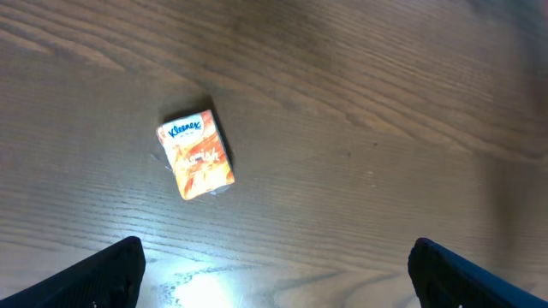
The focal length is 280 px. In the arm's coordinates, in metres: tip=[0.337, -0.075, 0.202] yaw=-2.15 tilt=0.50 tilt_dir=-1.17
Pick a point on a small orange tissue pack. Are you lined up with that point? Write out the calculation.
Small orange tissue pack: pixel (189, 136)
Going straight down, the gripper lands at: (219, 181)
Gap right in the image ≈ -0.027 m
Gap up in the image ≈ 0.042 m
Image right, in the arm's axes = (cos(yaw), sin(yaw)) = (cos(-2.15), sin(-2.15)) = (-0.547, -0.837)
Image up, in the arm's axes = (-sin(yaw), cos(yaw)) = (0.837, -0.547)
Move = gap right * image right + gap up * image up = -0.027 * (-0.547, -0.837) + 0.042 * (0.837, -0.547) = (0.050, 0.000) m
Goal = tip + move = (0.337, -0.075) + (0.050, 0.000) = (0.387, -0.075) m
Length of the move = sqrt(0.050^2 + 0.000^2) = 0.050 m
Lined up (within 0.02 m)? 0.050 >= 0.02, so no
